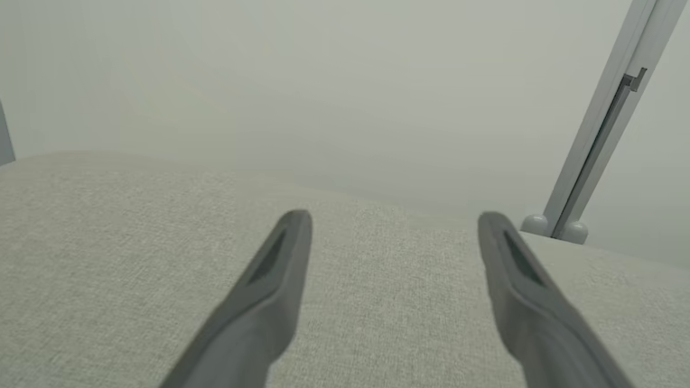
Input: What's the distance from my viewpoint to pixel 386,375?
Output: 9.9 inches.
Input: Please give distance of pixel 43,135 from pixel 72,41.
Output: 8.3 inches.
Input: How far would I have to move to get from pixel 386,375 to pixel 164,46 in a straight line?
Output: 25.4 inches.
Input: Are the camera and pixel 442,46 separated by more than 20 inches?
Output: Yep.
